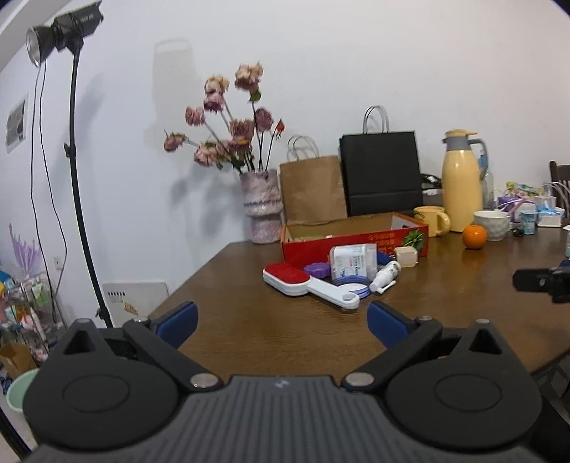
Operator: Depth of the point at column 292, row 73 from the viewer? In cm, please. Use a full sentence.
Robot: Measured from the camera, the point at column 292, row 73 is 84.8 centimetres away.
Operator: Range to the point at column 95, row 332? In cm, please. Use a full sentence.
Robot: From the lens, the point at column 95, row 332 is about 7.1 centimetres away.
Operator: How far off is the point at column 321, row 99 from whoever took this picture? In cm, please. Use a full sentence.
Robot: Along the camera's viewing axis, the point at column 321, row 99 is 85.9 centimetres out.
